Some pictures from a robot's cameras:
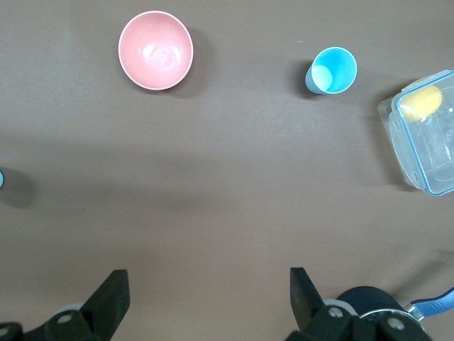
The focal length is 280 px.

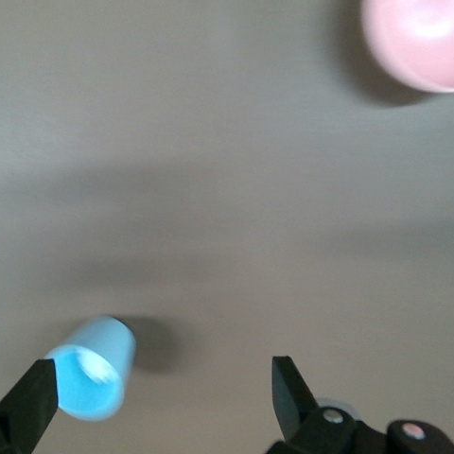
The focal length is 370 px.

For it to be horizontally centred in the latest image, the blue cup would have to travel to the right.
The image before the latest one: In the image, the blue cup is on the right.
